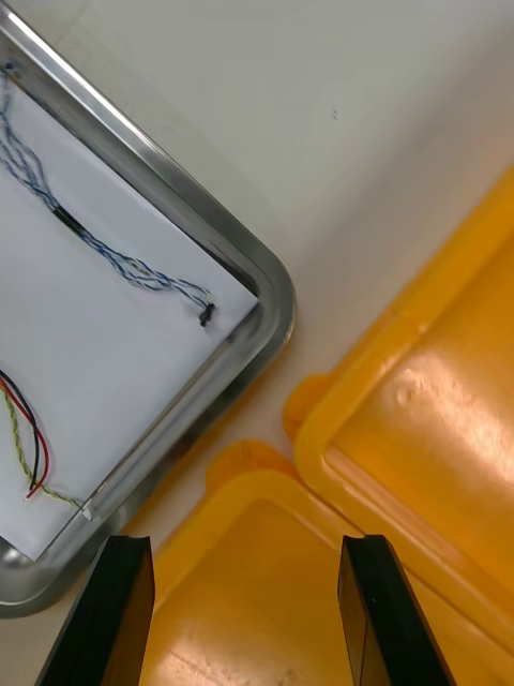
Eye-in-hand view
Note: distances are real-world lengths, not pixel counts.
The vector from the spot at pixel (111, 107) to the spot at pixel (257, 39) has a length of 9.9 centimeters.
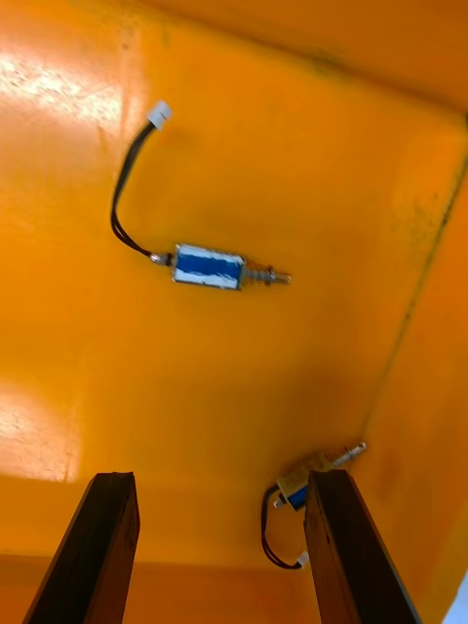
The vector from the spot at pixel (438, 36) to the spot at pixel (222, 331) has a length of 14.2 centimeters.
